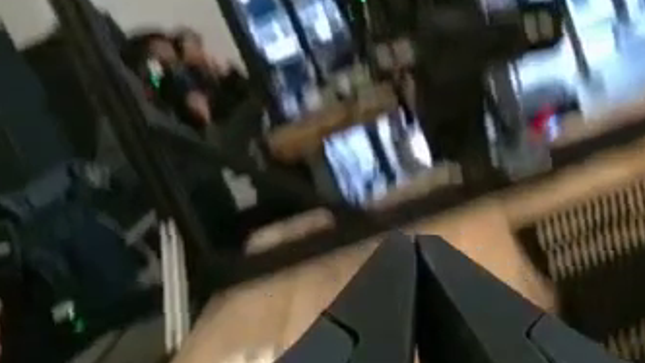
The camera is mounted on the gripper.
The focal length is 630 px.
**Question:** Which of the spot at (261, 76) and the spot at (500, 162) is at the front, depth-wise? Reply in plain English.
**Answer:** The spot at (500, 162) is nearer the lens.

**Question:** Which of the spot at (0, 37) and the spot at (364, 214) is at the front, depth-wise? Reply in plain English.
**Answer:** The spot at (364, 214) is nearer the lens.

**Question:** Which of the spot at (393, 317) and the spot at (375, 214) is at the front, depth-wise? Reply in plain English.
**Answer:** The spot at (393, 317) is nearer the lens.

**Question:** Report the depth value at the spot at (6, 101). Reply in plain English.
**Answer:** That's 359 cm.

